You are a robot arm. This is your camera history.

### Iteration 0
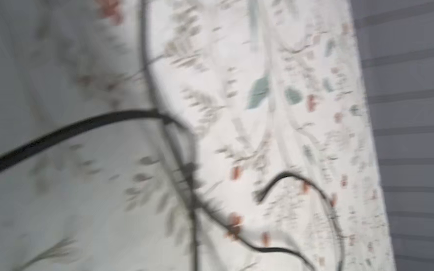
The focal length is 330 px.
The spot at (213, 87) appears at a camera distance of 20.0cm.
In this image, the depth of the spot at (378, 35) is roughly 45.1cm.
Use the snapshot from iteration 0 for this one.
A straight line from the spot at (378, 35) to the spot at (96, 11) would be 41.9cm long.

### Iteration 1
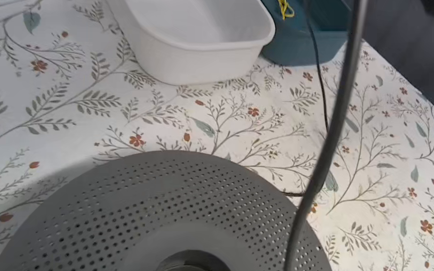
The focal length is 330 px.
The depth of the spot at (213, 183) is 24.4cm.
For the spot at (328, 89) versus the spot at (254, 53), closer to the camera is the spot at (254, 53).
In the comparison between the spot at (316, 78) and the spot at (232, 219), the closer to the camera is the spot at (232, 219).

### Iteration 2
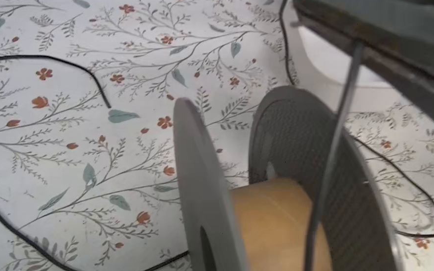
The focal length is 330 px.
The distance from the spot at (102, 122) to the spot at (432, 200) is 39.1cm.
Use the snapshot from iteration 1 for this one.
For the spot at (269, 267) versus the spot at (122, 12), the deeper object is the spot at (122, 12).
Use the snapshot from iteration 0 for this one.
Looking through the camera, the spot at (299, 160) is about 27.9cm away.

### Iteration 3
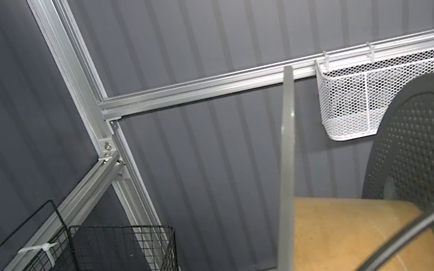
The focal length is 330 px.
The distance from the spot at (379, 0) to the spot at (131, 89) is 49.3cm.
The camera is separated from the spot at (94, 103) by 68.2cm.
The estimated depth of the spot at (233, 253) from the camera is 82.8cm.
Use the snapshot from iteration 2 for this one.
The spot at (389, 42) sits 8.5cm from the camera.
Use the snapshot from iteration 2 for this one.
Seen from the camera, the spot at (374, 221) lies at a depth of 13.0cm.
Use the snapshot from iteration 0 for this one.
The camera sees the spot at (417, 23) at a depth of 41.4cm.
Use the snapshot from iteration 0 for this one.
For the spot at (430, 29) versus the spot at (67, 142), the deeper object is the spot at (430, 29).
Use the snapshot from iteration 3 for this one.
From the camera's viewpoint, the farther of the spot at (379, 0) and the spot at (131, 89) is the spot at (131, 89).
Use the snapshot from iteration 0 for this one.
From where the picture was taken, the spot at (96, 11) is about 14.9cm away.
